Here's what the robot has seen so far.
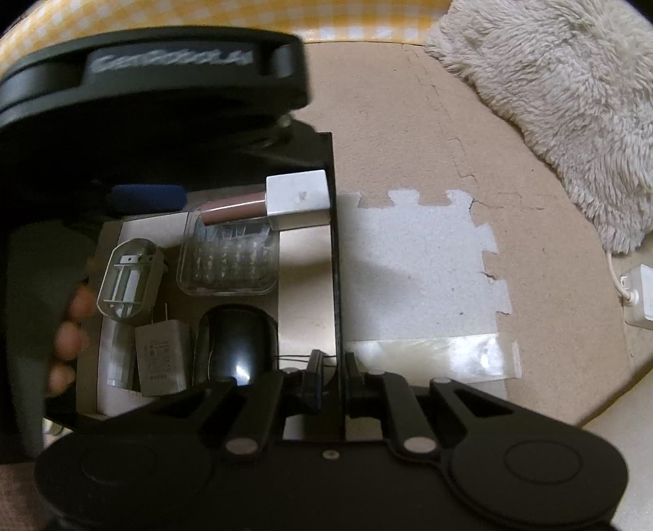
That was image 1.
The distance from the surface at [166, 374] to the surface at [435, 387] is 15.4cm.
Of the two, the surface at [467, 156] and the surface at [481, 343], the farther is the surface at [467, 156].
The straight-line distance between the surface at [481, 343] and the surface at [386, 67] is 32.1cm.
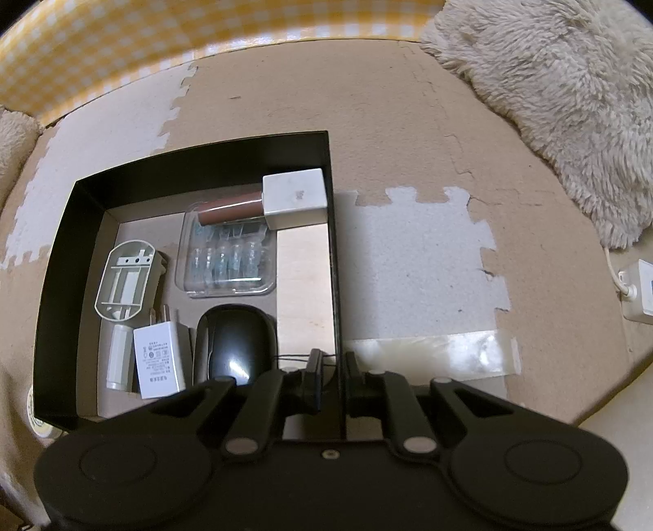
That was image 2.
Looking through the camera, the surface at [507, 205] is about 22.1cm away.
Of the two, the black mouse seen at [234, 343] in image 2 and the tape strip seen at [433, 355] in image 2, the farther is the tape strip.
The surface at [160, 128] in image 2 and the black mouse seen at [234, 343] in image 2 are 27.3cm apart.
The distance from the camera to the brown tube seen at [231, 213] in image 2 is 18.5cm.
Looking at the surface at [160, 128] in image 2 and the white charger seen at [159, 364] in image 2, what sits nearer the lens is the white charger seen at [159, 364] in image 2.
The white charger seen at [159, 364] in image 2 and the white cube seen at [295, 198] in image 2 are 13.3cm apart.
